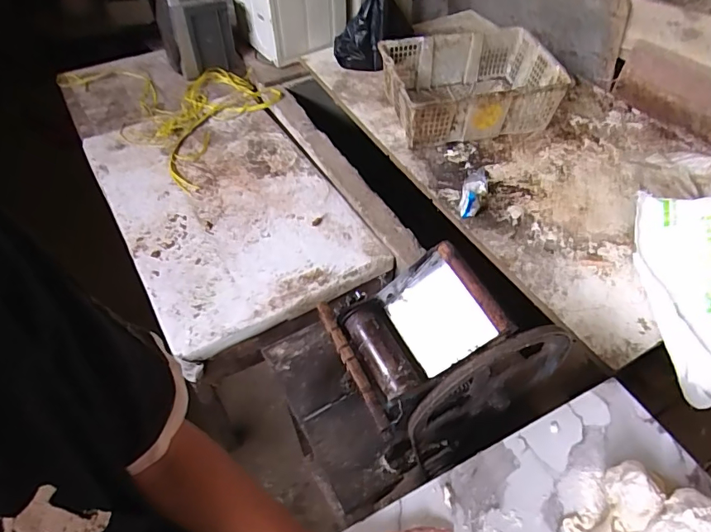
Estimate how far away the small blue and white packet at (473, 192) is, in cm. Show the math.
Edges: (478, 168), (469, 217)
Physical size: about 12.6 cm
Size in the image = sqrt((478 - 469)^2 + (217 - 168)^2) = 50 px
Focal length: about 480 px
Distance = focal length * physical size / size in the image = 480 * 12.6 / 50 = 121.0 cm
